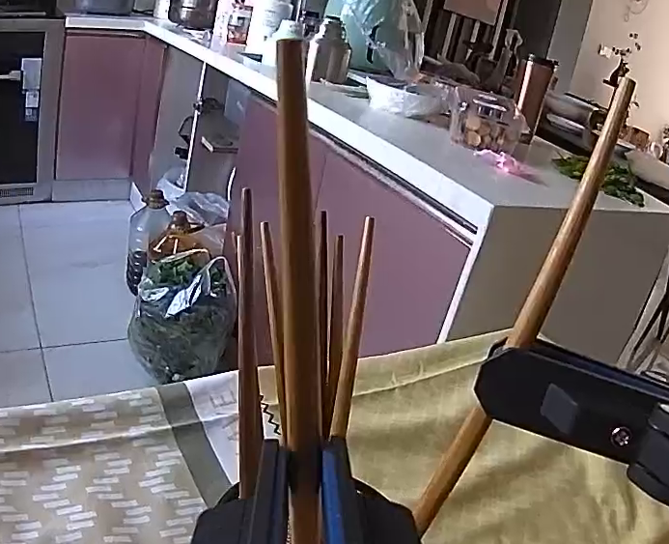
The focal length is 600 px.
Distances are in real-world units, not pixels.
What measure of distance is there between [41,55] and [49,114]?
253mm

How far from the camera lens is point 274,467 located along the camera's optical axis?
0.350 ft

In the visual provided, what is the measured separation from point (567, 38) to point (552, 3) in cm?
29.5

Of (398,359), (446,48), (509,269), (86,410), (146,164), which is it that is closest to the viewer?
(86,410)

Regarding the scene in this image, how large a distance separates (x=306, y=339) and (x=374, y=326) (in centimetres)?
91.2

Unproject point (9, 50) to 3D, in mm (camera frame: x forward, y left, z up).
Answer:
(1925, 1229, 869)

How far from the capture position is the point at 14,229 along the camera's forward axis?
2066 millimetres

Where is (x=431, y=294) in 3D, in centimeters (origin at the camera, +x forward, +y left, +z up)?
(88.8, -14.5, -3.3)

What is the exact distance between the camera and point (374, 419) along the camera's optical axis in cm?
45.4

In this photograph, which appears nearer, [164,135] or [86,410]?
[86,410]

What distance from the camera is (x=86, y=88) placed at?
217.1 centimetres

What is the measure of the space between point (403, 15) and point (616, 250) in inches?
41.21

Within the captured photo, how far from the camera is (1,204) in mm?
2203

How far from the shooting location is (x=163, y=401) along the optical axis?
0.41 m

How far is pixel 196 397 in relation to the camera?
0.42 m

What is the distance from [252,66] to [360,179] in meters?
0.58

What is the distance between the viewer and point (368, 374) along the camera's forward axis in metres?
0.51

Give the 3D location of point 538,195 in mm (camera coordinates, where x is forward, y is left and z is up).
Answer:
(872, -312, 119)

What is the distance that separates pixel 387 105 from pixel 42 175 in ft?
5.58

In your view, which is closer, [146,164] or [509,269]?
[509,269]

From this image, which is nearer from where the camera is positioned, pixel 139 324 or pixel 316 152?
pixel 316 152

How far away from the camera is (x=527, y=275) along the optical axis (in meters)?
0.87

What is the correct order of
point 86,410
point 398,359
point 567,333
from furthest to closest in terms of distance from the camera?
point 567,333 → point 398,359 → point 86,410
